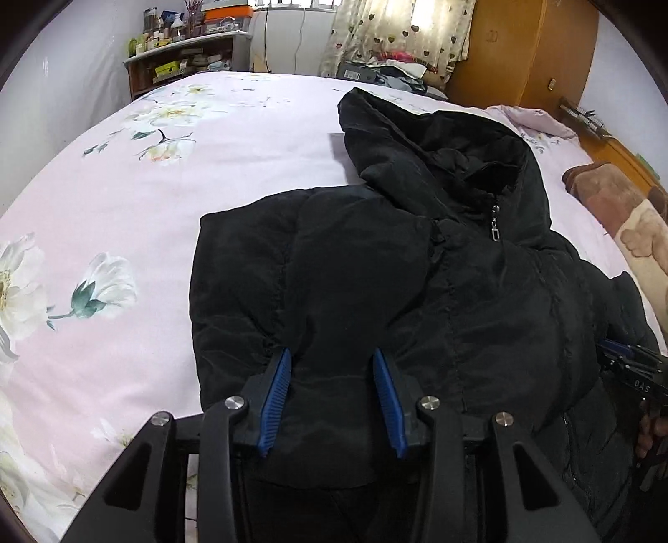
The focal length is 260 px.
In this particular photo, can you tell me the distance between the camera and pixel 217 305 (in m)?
0.12

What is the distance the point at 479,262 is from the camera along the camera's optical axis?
0.474 feet

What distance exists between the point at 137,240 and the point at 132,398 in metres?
0.12

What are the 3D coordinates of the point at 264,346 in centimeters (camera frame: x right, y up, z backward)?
(-3.0, -2.8, -11.4)

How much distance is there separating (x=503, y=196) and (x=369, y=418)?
26.5cm

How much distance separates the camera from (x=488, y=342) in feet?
0.39

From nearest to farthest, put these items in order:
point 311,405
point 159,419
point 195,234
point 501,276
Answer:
point 159,419 < point 311,405 < point 501,276 < point 195,234

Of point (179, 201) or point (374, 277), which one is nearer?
point (374, 277)

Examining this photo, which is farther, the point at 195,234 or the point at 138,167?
the point at 138,167

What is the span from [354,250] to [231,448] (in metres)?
0.11

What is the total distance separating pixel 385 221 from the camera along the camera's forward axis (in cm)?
15.0

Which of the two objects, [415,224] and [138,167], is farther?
[138,167]

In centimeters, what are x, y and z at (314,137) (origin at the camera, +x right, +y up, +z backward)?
(-2.1, 20.2, -31.1)

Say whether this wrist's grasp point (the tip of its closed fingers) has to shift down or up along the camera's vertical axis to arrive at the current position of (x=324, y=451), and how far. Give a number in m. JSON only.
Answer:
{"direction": "down", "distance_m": 0.030}

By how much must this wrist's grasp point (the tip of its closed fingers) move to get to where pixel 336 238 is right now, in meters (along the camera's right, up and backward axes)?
(0.004, 0.060, -0.007)

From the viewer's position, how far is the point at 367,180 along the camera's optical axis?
230 mm

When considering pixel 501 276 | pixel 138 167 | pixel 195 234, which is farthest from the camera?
pixel 138 167

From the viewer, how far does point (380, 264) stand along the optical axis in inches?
5.23

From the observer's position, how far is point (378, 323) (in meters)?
0.12

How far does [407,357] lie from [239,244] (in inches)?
4.22

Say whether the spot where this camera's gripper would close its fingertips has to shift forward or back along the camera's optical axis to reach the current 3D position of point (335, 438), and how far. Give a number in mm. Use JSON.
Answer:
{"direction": "back", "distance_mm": 40}

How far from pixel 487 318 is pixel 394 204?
5.20 inches

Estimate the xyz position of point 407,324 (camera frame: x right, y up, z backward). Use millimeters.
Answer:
(39, -20, -125)

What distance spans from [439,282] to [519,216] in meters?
0.19

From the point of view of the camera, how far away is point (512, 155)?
26.7 centimetres

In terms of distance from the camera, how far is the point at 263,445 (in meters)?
0.06

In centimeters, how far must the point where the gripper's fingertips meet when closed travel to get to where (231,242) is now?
8.1
